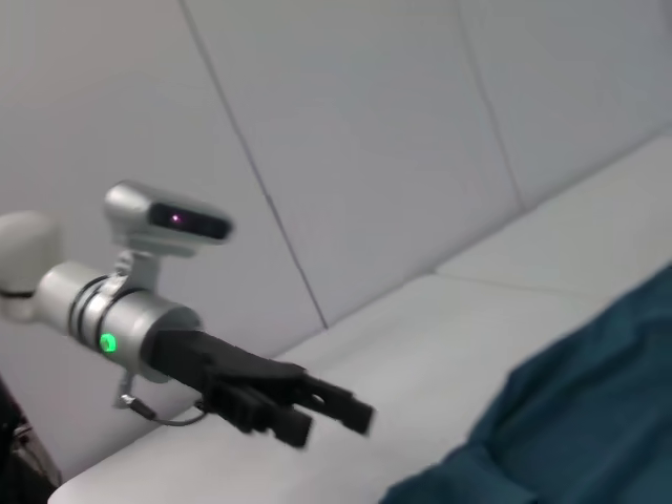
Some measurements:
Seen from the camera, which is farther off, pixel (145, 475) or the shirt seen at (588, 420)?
Pixel (145, 475)
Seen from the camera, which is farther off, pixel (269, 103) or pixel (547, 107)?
Pixel (547, 107)
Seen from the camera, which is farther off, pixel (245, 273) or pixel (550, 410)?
Pixel (245, 273)
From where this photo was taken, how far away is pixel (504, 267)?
0.856 metres
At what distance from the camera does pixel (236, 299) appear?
0.885 metres
